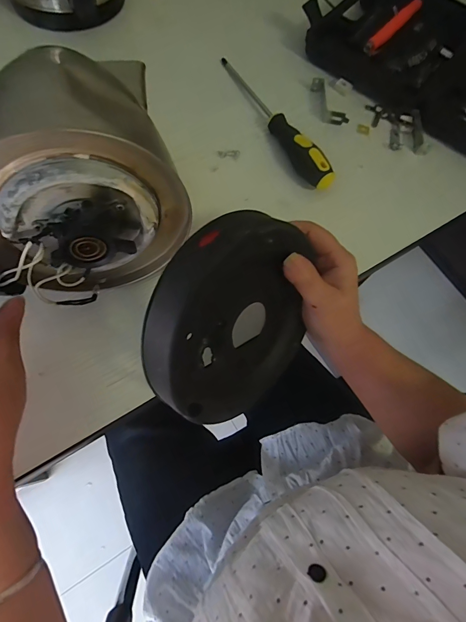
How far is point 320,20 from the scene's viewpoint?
17.31 inches

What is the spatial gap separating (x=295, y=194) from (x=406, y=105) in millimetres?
193

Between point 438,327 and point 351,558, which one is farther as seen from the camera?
point 438,327

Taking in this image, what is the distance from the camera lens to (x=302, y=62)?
17.76 inches

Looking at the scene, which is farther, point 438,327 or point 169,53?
point 438,327

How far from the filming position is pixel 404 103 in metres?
0.42

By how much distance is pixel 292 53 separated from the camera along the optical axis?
0.46 metres

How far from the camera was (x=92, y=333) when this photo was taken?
31.2cm

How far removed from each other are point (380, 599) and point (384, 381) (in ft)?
0.56

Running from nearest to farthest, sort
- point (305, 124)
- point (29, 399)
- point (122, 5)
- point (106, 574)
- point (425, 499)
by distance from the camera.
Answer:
point (425, 499) → point (29, 399) → point (305, 124) → point (122, 5) → point (106, 574)

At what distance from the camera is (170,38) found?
461 millimetres

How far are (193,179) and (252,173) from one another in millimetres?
66

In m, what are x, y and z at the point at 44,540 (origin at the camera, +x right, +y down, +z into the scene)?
(-0.441, 0.537, 0.817)

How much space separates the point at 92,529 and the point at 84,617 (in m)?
0.17

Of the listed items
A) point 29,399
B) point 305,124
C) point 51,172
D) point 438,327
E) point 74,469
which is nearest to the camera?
point 51,172

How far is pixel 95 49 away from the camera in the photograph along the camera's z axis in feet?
1.47

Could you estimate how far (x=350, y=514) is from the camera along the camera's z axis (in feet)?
0.79

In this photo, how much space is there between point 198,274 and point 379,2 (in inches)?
21.13

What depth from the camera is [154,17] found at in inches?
18.50

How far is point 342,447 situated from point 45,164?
1.415 ft

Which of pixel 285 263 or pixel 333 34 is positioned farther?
pixel 333 34

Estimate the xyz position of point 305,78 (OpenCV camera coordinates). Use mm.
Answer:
(91, -295, 443)

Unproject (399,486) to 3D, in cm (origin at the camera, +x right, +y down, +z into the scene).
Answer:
(12.1, 12.7, 25.3)
